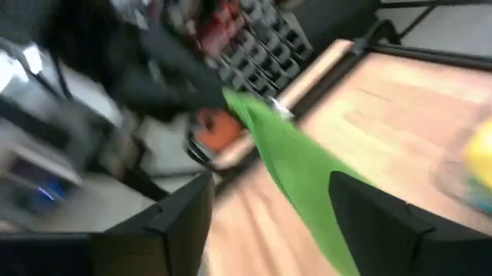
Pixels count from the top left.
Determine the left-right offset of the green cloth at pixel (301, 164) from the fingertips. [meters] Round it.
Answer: 0.02 right
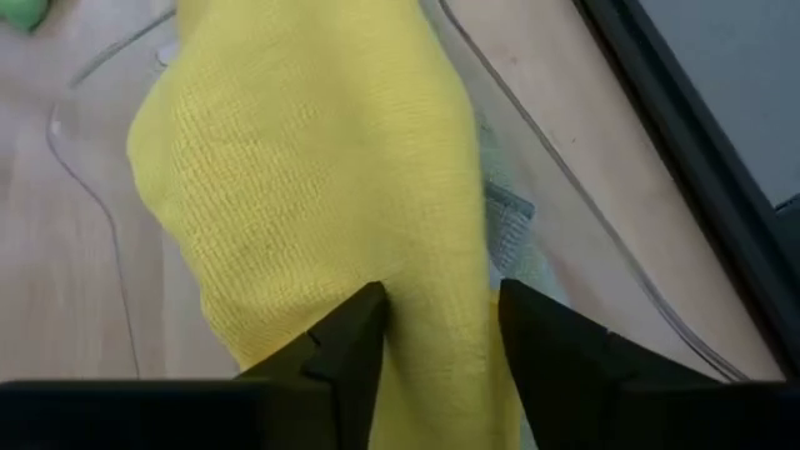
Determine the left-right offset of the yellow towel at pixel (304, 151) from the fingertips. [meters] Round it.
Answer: 0.04 left
